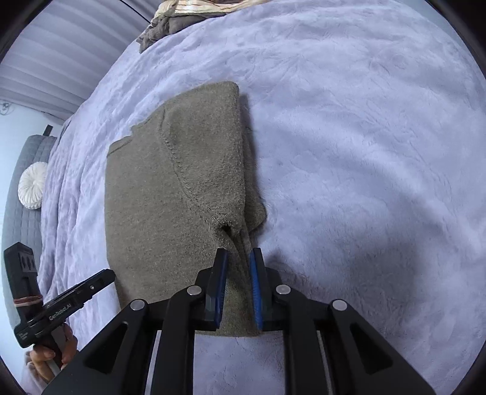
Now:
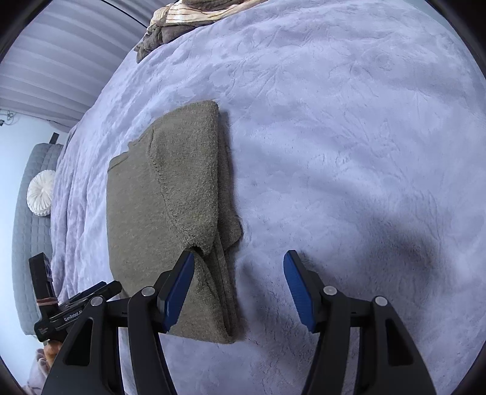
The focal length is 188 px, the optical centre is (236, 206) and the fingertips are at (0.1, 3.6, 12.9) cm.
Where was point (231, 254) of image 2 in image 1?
[253, 237]
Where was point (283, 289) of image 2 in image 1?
[316, 271]
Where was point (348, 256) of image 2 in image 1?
[380, 234]
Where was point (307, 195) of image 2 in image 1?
[336, 174]
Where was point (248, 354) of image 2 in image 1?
[274, 348]
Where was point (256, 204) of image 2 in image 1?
[282, 184]
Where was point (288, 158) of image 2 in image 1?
[316, 139]
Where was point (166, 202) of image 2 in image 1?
[182, 181]
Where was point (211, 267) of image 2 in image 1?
[238, 250]
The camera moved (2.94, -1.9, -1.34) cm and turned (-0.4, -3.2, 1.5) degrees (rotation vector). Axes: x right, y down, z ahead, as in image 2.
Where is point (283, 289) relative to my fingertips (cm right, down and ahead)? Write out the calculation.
Match in image 1: (316, 271)
Lens distortion: too large to triangulate
Depth: about 13.3 cm
Right of the camera: about 3.7 cm
Down from the camera: about 6.4 cm
Offset = (right, down, depth) - fingertips = (3.7, 6.4, 13.3) - (0.1, 3.6, 12.9) = (3.6, 2.8, 0.4) cm
Would the fingertips close on that exact spot? no
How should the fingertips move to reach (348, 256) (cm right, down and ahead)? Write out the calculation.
Match in image 1: (380, 234)
Lens distortion: too large to triangulate
Depth: about 11.0 cm
Right of the camera: about 7.8 cm
Down from the camera: about 3.5 cm
Offset = (right, down, depth) - fingertips = (7.8, 3.5, 11.0) - (0.1, 3.6, 12.9) = (7.7, -0.1, -1.9) cm
Would the fingertips close on that exact spot? no
